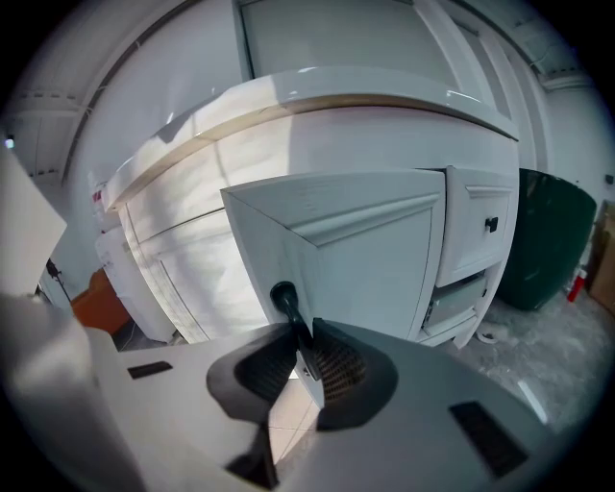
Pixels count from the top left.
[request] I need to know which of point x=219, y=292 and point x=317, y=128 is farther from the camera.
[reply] point x=219, y=292
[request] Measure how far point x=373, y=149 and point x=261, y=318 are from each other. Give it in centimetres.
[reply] around 32.9 centimeters
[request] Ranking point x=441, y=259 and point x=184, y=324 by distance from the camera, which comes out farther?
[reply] point x=184, y=324
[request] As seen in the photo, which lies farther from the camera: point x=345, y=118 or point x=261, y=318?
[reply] point x=261, y=318
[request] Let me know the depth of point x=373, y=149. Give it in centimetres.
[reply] around 15.5 centimeters
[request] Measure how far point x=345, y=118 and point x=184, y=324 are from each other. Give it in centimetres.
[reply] around 52.0 centimeters
